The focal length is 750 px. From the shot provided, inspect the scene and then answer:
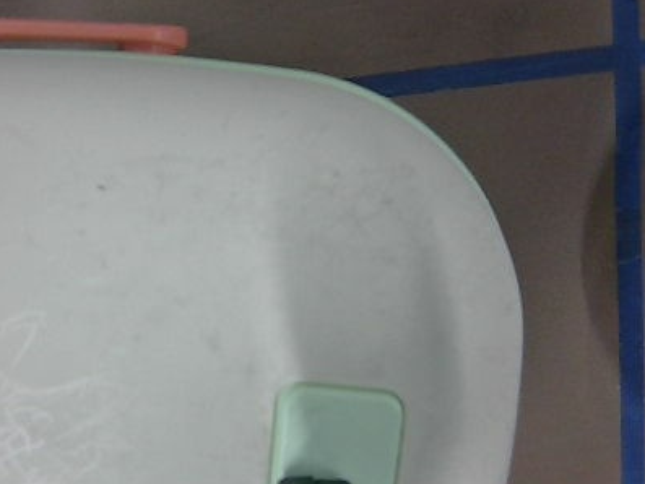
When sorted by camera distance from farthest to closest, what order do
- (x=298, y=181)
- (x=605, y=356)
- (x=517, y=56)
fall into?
(x=605, y=356)
(x=517, y=56)
(x=298, y=181)

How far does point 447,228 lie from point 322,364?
37 millimetres

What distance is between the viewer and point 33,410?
6.16 inches

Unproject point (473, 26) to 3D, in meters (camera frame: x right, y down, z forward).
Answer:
(0.061, -0.088, 0.312)

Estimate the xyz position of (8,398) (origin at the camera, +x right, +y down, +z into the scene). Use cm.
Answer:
(-6.7, 3.4, 15.6)

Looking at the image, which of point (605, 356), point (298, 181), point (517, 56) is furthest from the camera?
point (605, 356)

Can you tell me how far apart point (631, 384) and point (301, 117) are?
0.821ft

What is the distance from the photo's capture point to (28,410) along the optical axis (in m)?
0.156

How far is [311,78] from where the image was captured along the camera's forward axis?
164 mm

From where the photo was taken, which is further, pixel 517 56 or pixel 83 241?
pixel 517 56

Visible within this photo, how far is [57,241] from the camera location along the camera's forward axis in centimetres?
15.1

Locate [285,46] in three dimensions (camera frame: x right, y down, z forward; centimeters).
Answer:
(-1.6, -8.3, 31.8)

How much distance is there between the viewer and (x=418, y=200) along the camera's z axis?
0.494 ft

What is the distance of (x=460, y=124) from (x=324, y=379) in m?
0.193

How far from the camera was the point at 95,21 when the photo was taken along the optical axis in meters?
0.320

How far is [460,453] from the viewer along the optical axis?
0.158 m

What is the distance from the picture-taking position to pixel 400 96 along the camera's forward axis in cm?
31.9

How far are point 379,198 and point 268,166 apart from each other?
0.89 inches

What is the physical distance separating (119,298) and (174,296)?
1.2 centimetres

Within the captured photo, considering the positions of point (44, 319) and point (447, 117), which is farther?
point (447, 117)

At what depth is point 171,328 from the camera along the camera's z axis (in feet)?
0.500

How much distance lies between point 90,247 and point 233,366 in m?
0.038

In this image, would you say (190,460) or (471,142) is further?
(471,142)
